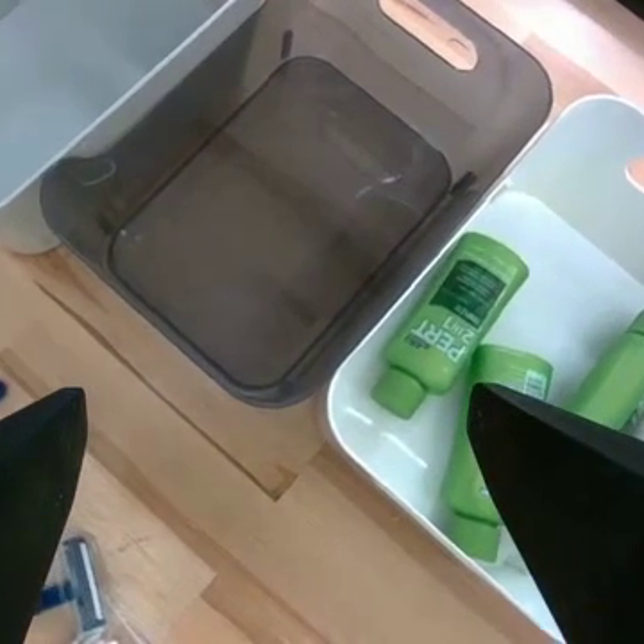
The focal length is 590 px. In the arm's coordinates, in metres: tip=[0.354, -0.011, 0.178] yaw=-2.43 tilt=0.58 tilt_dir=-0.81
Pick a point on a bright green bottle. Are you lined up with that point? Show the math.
Bright green bottle: at (616, 394)
Where the gripper would land: (269, 438)
Gap right in the image ≈ 0.158 m
Gap up in the image ≈ 0.018 m
Image right, in the arm's axes = (cos(yaw), sin(yaw)) = (cos(-2.43), sin(-2.43)) = (-0.757, -0.653)
Image up, in the arm's axes = (-sin(yaw), cos(yaw)) = (0.653, -0.757)
Move = gap right · image right + gap up · image up = 0.158 · (-0.757, -0.653) + 0.018 · (0.653, -0.757) = (-0.108, -0.117) m
Target = tip + move = (0.354, -0.011) + (-0.108, -0.117) = (0.246, -0.128) m
Length of the move = √((-0.108)² + (-0.117)²) = 0.159 m
Lined up (within 0.02 m)? 0.159 ≥ 0.02, so no
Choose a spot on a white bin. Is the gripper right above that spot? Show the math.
White bin: at (619, 260)
Where the gripper would land: (269, 438)
Gap right in the image ≈ 0.187 m
Gap up in the image ≈ 0.091 m
Image right, in the arm's axes = (cos(yaw), sin(yaw)) = (cos(-2.43), sin(-2.43)) = (-0.757, -0.653)
Image up, in the arm's axes = (-sin(yaw), cos(yaw)) = (0.653, -0.757)
Move = gap right · image right + gap up · image up = 0.187 · (-0.757, -0.653) + 0.091 · (0.653, -0.757) = (-0.082, -0.191) m
Target = tip + move = (0.354, -0.011) + (-0.082, -0.191) = (0.272, -0.202) m
Length of the move = √((-0.082)² + (-0.191)²) = 0.208 m
Lined up (within 0.02 m)? 0.208 ≥ 0.02, so no
